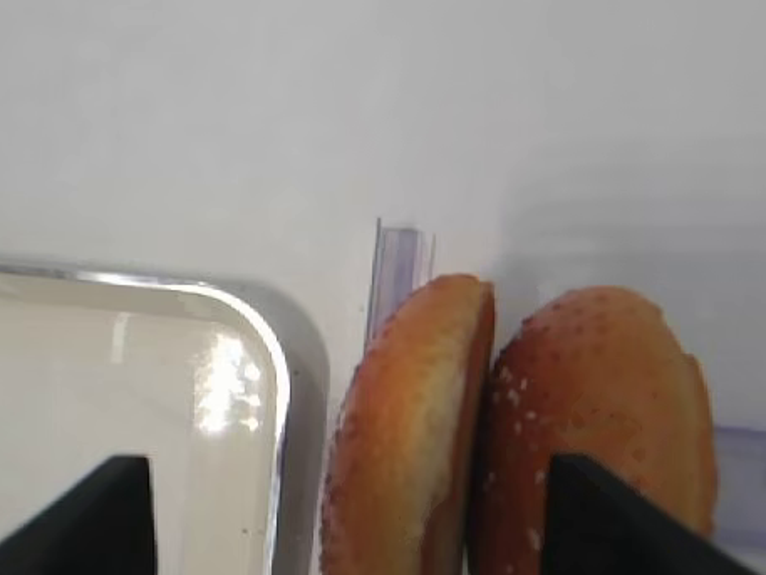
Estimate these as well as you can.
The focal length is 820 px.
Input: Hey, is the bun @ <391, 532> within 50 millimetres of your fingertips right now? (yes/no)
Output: Yes
